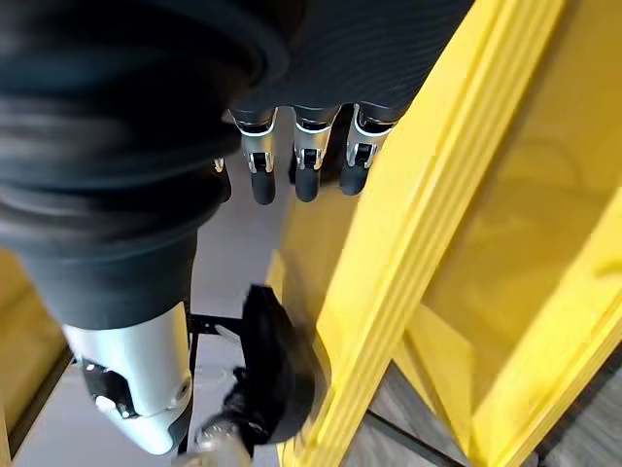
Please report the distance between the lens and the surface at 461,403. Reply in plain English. About 50.5 centimeters.
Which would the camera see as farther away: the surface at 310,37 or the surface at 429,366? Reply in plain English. The surface at 429,366, by depth.
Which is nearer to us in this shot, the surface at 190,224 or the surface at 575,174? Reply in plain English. That's the surface at 190,224.
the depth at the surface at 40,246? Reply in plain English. Roughly 5.4 centimeters from the viewpoint.
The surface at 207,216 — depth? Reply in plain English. Roughly 6.6 centimeters.
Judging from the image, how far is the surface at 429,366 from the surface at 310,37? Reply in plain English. About 62.9 centimeters apart.
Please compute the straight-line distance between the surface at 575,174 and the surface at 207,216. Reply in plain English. Close to 51.1 centimeters.
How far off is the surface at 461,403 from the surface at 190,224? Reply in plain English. About 59.2 centimeters apart.
